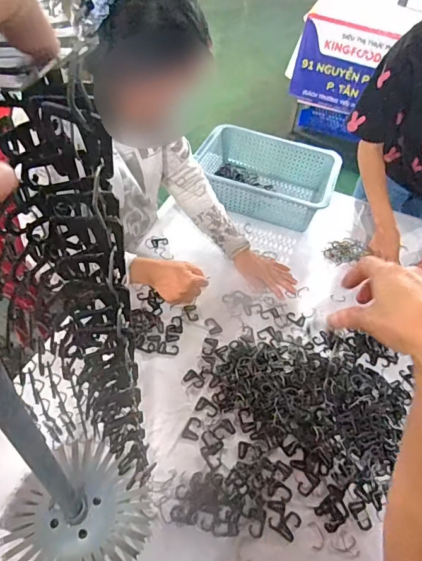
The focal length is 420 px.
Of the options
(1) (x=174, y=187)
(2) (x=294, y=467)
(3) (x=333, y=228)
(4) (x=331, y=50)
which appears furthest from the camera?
(4) (x=331, y=50)

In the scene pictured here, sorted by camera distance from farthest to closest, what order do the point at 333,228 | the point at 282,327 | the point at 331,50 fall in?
the point at 331,50, the point at 333,228, the point at 282,327

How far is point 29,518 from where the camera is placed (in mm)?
627

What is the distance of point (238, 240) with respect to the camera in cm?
101.7

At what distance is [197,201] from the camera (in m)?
1.041

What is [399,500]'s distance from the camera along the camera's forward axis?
301mm

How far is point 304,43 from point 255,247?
1.883 meters

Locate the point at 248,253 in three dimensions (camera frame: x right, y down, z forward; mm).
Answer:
(91, -65, 1015)

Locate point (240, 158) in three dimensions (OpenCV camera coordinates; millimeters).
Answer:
(94, -386, 1332)

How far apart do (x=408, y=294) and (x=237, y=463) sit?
532 millimetres

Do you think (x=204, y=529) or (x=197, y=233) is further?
(x=197, y=233)

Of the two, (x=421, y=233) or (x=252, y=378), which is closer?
(x=252, y=378)

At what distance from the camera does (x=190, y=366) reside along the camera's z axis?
0.859m

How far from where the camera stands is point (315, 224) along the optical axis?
1.191 metres

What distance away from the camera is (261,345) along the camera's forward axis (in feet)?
2.958

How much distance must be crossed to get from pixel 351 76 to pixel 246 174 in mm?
1481

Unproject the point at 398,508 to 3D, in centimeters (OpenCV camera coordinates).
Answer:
(13.4, 16.3, 30.1)

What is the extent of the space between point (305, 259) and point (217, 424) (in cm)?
51.2

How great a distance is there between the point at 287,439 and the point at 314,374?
0.494ft

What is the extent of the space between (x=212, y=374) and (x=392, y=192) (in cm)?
85.2

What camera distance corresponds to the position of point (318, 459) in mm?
748

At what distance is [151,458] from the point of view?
730 mm

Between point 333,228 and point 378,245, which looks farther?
point 333,228
